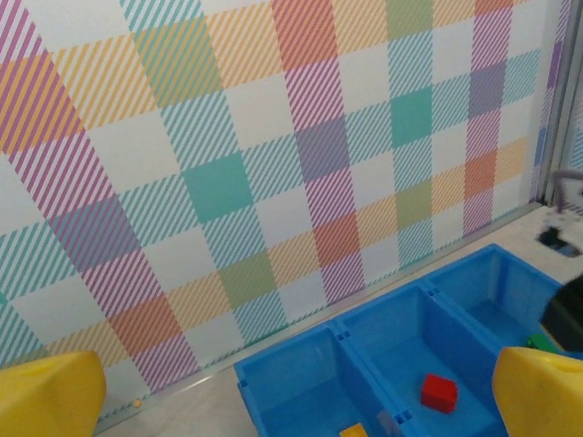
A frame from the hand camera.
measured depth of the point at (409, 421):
16.6 inches
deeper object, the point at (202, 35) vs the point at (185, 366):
the point at (185, 366)
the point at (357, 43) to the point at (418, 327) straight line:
17.8 inches
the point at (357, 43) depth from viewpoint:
22.3 inches
